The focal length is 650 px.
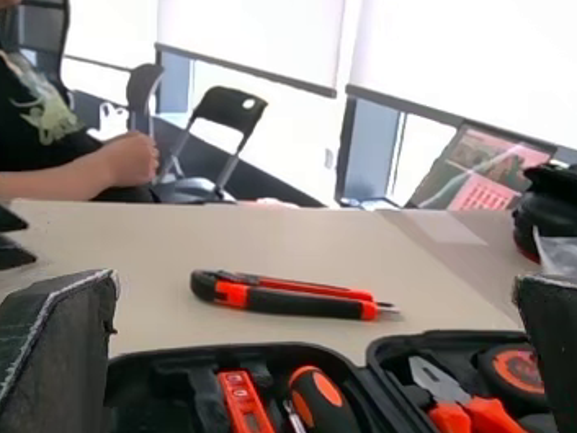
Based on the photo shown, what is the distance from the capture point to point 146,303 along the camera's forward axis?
0.455 m

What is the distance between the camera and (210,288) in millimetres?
467

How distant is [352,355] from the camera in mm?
416

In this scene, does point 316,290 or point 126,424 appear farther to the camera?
point 316,290

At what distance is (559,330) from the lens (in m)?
0.089

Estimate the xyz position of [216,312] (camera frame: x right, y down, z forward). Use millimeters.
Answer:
(-50, 68, 456)

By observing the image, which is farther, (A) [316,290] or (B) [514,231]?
(B) [514,231]

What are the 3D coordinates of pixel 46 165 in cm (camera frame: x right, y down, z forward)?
(-34.1, -7.2, 92.0)

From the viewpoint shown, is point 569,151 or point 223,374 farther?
point 569,151

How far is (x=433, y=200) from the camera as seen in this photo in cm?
119.9

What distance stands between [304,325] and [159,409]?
154 mm

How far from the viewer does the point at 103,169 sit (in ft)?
2.876

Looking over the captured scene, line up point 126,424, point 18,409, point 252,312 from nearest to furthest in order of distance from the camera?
1. point 18,409
2. point 126,424
3. point 252,312

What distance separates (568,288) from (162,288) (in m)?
0.417

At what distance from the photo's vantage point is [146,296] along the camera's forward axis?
1.522 feet

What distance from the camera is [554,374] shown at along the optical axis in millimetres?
91

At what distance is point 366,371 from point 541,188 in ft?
1.345

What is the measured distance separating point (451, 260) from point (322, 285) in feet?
0.581

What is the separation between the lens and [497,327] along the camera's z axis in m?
0.474

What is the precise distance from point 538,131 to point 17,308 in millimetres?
1276

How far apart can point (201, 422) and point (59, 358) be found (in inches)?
9.30

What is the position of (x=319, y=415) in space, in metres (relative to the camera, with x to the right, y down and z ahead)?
(0.016, 0.096, 0.305)

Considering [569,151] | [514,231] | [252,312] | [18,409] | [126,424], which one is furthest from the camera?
[569,151]
